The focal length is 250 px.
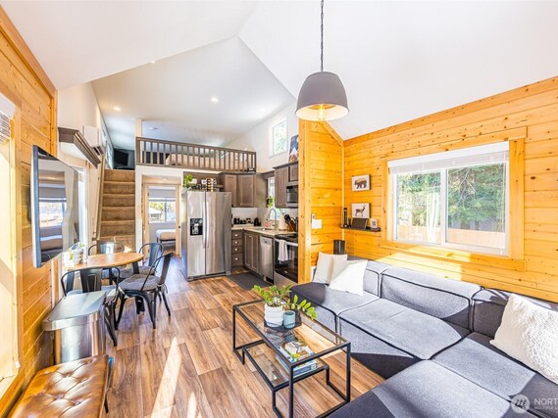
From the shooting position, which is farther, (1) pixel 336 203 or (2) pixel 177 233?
(2) pixel 177 233

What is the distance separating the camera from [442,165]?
2.81 meters

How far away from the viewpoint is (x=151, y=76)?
14.5 ft

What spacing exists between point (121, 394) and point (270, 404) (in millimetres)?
1205

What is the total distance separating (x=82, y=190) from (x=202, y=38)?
301 centimetres

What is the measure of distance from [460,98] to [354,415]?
9.61 feet

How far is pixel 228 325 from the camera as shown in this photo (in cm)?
315

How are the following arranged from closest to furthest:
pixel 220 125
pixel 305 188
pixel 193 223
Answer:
pixel 305 188, pixel 193 223, pixel 220 125

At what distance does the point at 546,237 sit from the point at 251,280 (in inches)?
166

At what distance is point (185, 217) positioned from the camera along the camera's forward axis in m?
5.16

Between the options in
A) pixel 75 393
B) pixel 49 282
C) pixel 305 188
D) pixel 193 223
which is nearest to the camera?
pixel 75 393

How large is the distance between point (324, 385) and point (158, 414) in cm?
128

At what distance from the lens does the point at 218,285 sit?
15.5ft

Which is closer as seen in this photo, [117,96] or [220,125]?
[117,96]

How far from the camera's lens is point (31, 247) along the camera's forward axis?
182 centimetres

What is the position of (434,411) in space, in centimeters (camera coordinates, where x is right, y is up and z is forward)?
(86, -112, 136)

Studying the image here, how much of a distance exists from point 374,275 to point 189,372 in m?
2.23

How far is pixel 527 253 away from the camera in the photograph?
2176 mm

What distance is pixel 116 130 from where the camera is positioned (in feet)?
26.1

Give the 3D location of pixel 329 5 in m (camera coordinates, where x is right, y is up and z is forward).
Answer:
(0.49, 1.97, 2.42)

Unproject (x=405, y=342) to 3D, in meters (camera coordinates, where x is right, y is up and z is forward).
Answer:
(1.04, -1.09, 2.03)

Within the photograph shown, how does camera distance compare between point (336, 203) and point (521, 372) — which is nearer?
point (521, 372)

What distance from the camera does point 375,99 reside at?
308 cm
